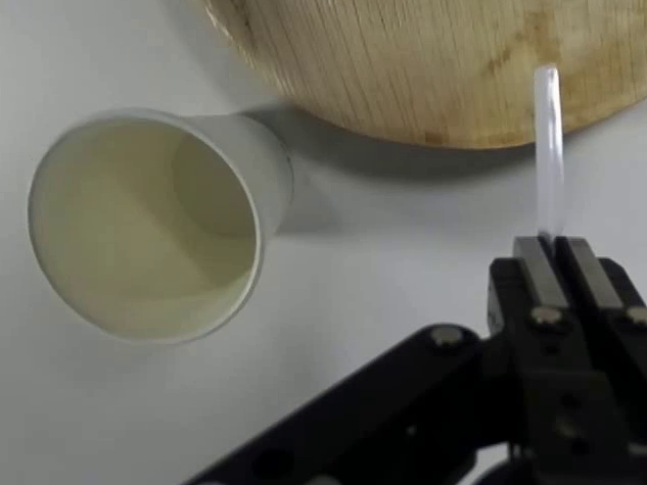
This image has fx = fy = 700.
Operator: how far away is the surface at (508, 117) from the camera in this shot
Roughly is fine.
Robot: 0.26 meters.
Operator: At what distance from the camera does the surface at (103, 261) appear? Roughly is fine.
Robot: 0.26 meters.
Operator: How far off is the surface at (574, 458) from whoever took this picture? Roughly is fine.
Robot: 0.08 meters.
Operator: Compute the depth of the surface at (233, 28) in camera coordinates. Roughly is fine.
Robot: 0.27 meters.
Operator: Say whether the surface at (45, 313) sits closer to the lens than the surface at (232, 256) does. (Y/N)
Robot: N.
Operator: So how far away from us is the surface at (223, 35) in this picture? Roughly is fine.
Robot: 0.27 meters.
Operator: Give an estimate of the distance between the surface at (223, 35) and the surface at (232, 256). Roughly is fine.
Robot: 0.09 meters.
